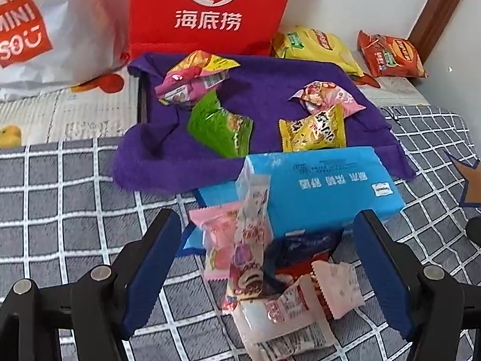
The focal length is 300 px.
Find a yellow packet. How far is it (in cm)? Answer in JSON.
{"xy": [318, 131], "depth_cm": 35.3}
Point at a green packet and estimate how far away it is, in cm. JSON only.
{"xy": [220, 129], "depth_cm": 31.3}
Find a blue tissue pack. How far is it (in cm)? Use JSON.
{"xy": [318, 190], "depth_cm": 26.5}
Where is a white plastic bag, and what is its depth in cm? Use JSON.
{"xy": [23, 38], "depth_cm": 25.6}
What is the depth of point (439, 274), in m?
0.069
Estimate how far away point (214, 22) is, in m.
0.400
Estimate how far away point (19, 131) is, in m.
0.276
